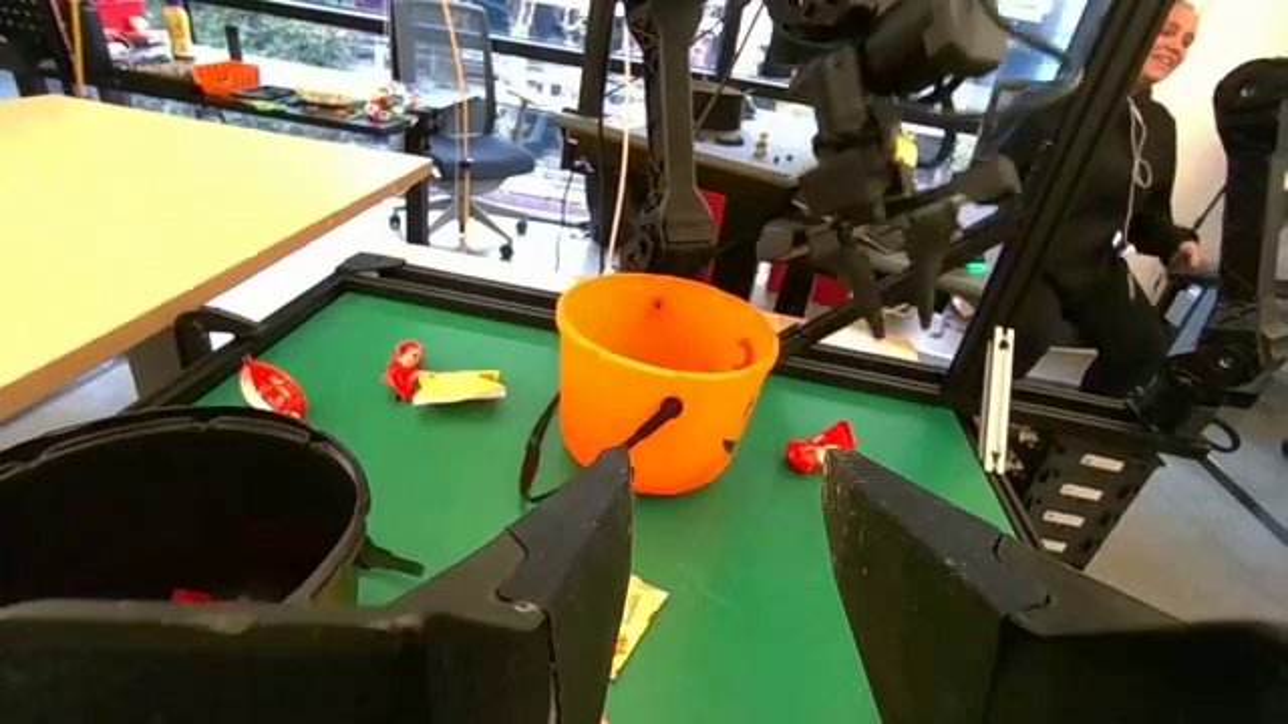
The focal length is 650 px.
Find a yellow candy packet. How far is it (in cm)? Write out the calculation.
Pixel: (445, 389)
Opposite edges: (416, 389), (501, 385)
Apparent size = sqrt((501 - 416)^2 + (389 - 385)^2) = 85 px
True size: about 7.5 cm
Depth = focal length * true size / apparent size = 650 * 7.5 / 85 = 57.4 cm
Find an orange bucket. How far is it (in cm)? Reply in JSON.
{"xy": [665, 338], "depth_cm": 61.8}
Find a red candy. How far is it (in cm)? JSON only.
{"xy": [808, 451], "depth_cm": 59.0}
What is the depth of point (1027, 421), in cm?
73.0
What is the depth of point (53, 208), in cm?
77.7
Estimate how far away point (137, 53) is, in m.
1.993
